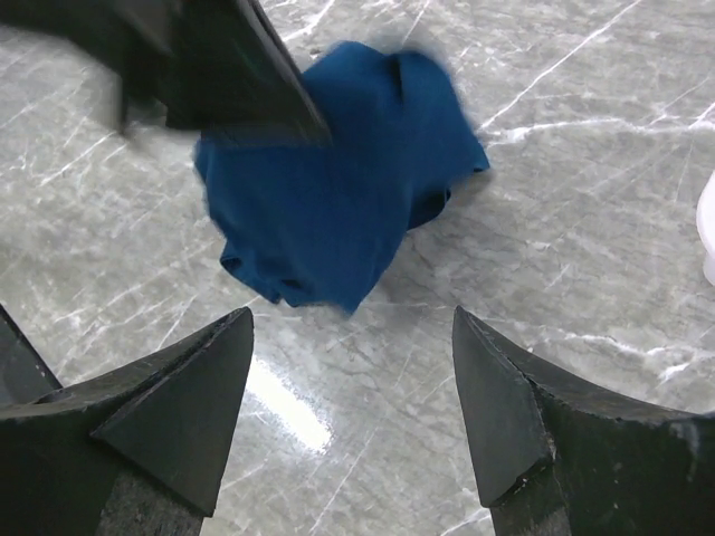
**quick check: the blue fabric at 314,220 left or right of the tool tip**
left

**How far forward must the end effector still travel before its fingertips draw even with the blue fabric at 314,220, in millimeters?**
109 mm

